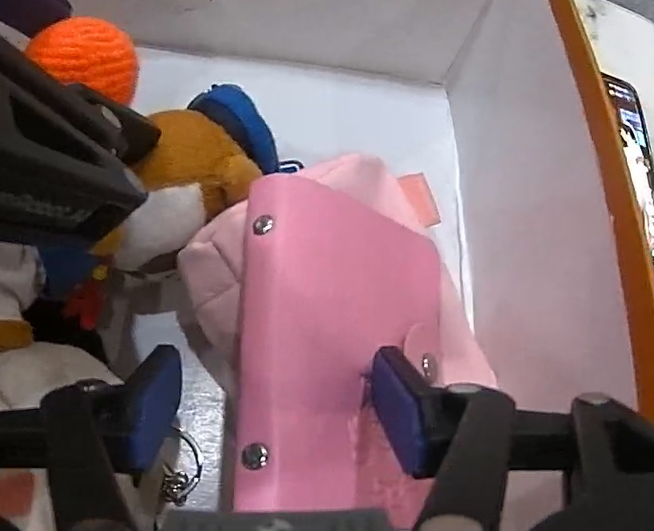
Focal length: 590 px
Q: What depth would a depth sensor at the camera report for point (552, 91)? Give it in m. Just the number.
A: 0.201
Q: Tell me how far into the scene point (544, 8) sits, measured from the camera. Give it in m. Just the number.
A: 0.205
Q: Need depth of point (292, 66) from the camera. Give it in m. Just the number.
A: 0.295
